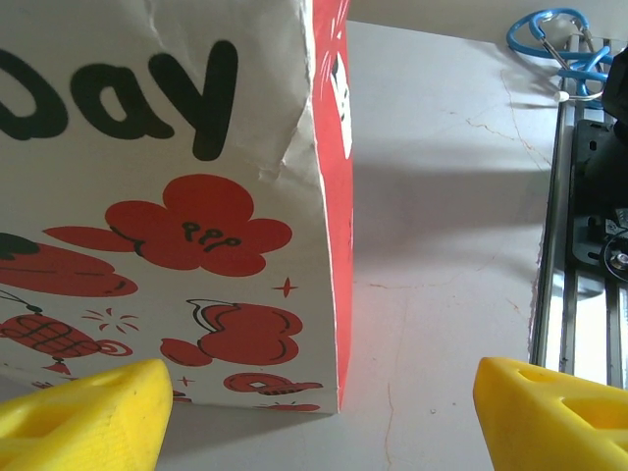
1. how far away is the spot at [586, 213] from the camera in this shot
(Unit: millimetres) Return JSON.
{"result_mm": 341}
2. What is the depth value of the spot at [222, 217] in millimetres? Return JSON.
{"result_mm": 84}
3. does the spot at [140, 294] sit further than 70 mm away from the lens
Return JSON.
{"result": true}
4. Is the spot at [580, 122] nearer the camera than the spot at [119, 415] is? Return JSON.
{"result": false}
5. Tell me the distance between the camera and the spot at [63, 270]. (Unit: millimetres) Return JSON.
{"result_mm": 108}
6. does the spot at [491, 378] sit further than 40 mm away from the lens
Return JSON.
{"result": true}
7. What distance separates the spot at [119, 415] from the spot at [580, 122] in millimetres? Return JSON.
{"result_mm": 501}
